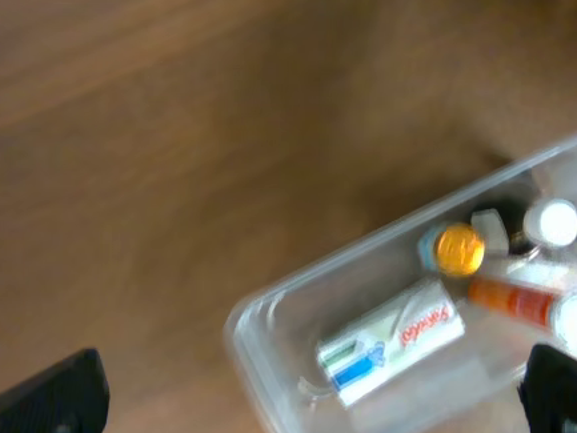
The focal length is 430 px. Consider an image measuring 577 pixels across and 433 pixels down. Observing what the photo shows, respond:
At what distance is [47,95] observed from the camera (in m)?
0.406

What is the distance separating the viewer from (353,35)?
408 millimetres

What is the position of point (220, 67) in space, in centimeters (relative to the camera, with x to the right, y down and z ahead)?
(-6.2, -13.9, 40.7)

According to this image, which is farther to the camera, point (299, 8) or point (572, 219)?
point (299, 8)

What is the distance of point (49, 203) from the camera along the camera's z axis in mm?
400

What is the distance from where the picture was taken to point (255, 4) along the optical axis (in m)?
0.410

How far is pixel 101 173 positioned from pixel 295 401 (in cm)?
26.9

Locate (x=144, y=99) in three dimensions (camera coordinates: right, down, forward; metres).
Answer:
(-0.131, -0.107, 0.405)

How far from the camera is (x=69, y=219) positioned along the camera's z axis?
399 millimetres

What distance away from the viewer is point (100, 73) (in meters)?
0.407

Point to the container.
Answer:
(241, 325)

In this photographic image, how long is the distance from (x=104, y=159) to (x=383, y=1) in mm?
300

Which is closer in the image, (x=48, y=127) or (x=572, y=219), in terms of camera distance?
(x=572, y=219)

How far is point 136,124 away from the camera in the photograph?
0.404 m

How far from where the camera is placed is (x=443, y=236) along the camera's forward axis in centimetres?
34.0

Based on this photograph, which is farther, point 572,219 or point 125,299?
point 125,299

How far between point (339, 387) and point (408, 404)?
0.081 meters

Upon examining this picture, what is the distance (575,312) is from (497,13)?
30.5cm
